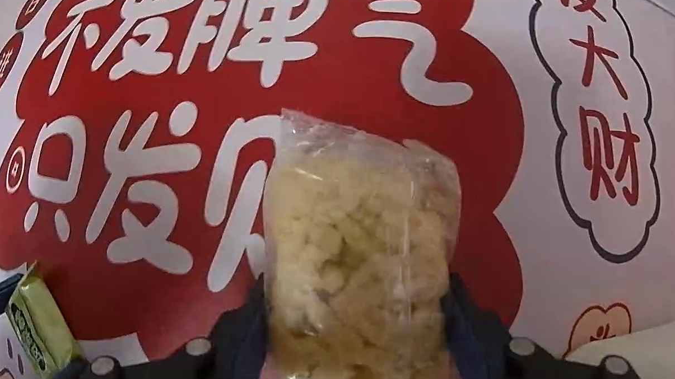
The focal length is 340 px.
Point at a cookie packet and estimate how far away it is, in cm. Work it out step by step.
Pixel: (362, 213)
Opposite edges: (266, 273), (448, 279)
Apparent size = √((448 − 266)² + (279 − 273)²) = 182 px
True size ≈ 5.7 cm
Distance = focal length × true size / apparent size = 340 × 5.7 / 182 = 10.6 cm
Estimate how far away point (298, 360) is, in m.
0.096
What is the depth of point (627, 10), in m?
0.159
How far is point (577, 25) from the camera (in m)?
0.153
